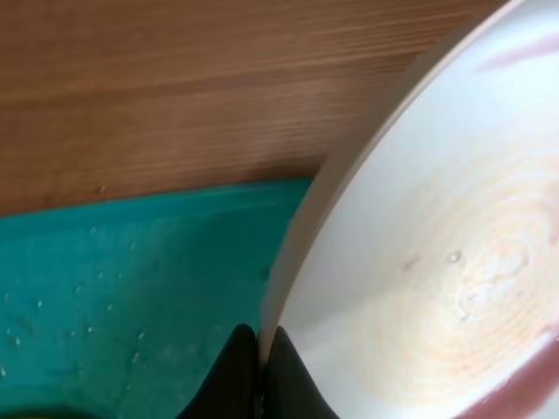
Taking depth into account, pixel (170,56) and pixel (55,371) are 9.6 inches apart.
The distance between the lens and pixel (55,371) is 10.4 inches.
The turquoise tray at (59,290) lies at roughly 10.4 inches from the camera.
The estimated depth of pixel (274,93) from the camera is 11.0 inches.
